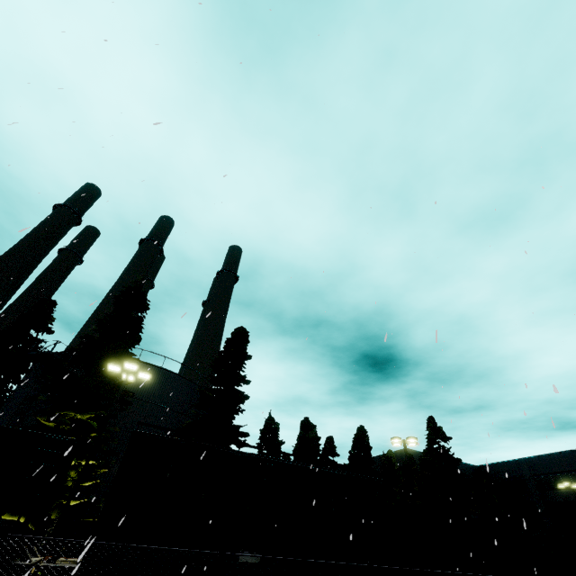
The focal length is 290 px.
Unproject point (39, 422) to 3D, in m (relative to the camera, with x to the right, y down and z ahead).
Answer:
(-14.37, 7.77, 16.62)

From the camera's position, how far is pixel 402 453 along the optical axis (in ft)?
149

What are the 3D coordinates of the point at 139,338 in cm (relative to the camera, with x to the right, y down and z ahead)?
(-1142, 392, 2222)

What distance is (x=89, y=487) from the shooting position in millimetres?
18562

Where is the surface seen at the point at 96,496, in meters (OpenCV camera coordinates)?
(-12.84, 13.98, 19.33)

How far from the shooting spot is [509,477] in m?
45.3

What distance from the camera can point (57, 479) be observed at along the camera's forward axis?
938cm

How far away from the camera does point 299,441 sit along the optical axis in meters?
42.0

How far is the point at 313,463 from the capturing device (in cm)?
3903

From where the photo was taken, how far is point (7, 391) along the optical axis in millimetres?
23938

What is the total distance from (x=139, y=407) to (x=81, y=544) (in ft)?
27.6

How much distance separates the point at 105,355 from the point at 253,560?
20184 mm

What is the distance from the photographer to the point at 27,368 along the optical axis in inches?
987

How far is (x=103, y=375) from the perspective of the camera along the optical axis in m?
21.0
